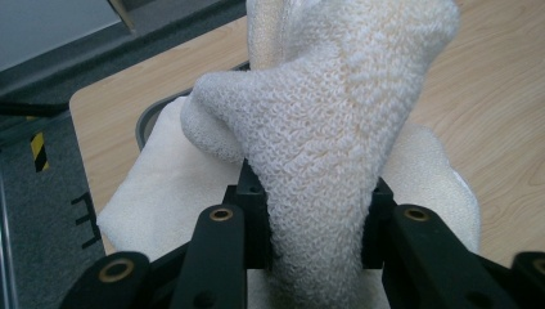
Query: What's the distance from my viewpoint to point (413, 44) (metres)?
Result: 0.081 m
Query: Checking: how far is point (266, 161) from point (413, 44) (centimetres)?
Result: 5.5 cm
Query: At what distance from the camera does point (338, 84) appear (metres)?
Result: 0.079 m
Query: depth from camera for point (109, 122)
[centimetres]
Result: 43.1 cm
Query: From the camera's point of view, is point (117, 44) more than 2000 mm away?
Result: no
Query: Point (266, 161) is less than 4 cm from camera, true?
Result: no
